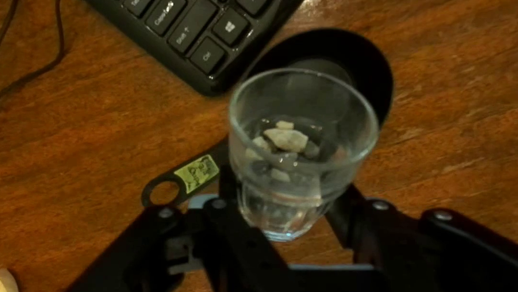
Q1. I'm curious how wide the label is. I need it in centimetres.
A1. 1.6

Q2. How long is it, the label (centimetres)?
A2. 2.4

